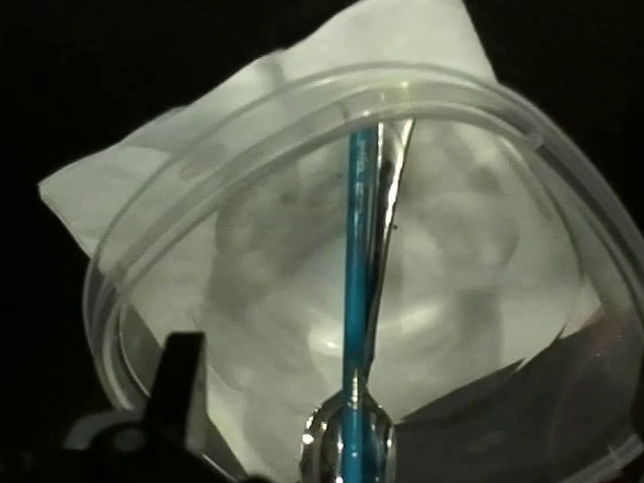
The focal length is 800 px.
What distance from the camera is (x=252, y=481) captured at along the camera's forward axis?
9.6cm

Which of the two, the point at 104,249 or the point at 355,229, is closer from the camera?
the point at 104,249

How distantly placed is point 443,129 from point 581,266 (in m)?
0.08

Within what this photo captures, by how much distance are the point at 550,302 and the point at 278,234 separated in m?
0.11

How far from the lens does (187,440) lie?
4.98 inches

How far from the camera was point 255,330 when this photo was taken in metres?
0.33

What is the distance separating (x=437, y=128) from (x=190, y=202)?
0.373 ft

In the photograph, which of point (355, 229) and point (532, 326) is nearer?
point (355, 229)

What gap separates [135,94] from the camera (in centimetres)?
28.4

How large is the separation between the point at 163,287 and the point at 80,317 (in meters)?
0.04

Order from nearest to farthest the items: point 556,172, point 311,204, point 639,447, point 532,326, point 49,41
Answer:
1. point 556,172
2. point 639,447
3. point 49,41
4. point 311,204
5. point 532,326

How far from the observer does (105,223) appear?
30.6 cm

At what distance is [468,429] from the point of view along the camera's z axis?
30.4 cm

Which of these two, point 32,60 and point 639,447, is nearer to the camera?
point 639,447

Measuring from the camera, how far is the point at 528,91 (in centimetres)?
28.9

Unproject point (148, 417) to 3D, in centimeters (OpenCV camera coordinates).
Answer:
(-2.7, 2.7, 12.1)

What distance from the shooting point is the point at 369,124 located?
0.20m

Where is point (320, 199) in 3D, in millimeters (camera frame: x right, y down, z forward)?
(-1, -16, 305)

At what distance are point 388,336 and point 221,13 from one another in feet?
0.47

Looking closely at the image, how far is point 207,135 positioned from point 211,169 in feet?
0.25

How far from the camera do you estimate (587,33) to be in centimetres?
28.0

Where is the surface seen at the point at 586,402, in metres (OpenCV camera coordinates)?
(0.092, 0.057, 0.286)

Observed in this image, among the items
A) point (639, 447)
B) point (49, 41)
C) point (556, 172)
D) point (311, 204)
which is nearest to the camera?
point (556, 172)
